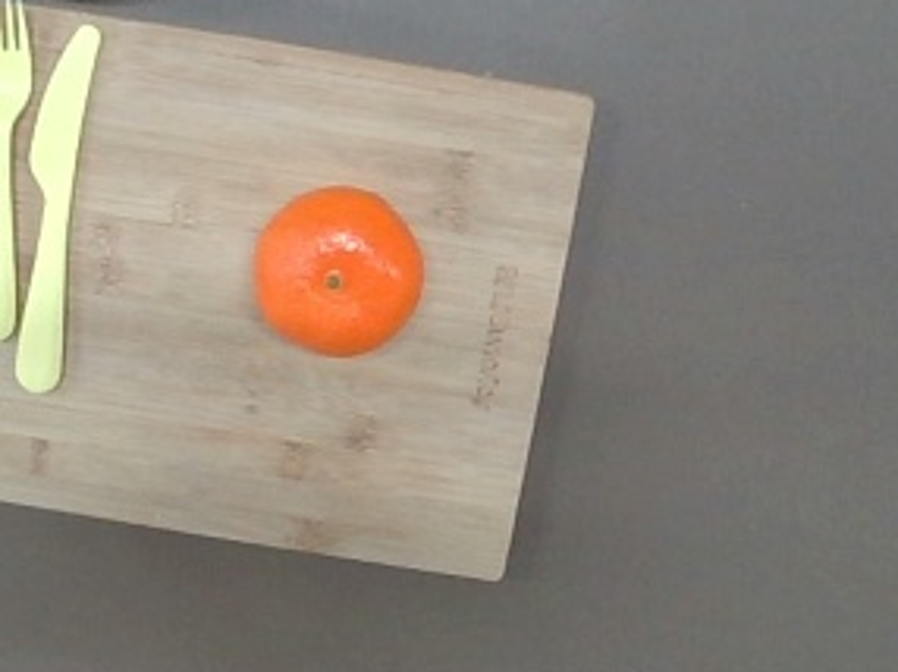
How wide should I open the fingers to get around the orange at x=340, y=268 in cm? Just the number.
7.1
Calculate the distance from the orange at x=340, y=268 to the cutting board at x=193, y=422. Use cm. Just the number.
12.5
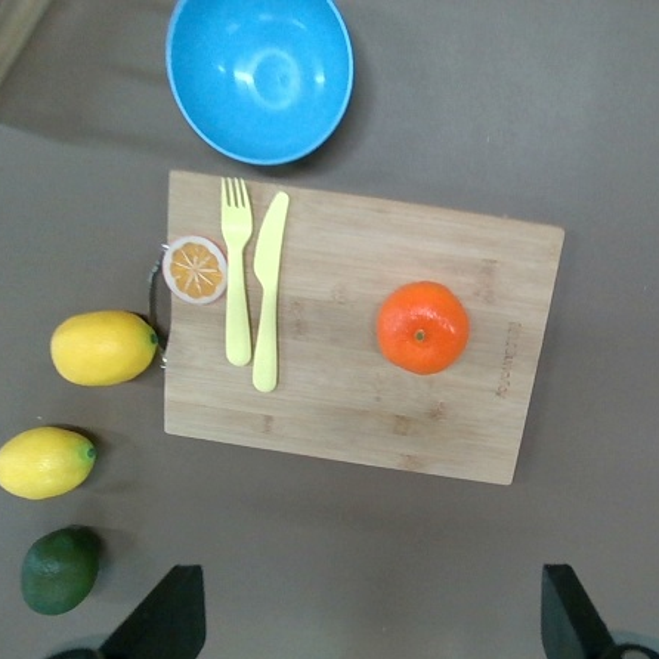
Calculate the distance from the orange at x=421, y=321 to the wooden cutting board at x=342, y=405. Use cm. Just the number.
13.0
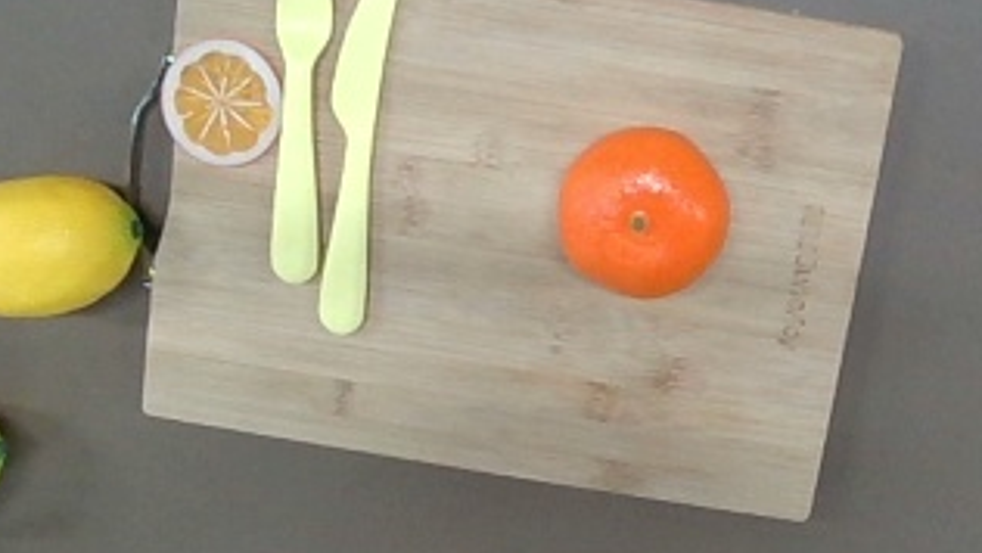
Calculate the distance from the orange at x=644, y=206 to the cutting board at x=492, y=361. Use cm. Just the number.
12.7
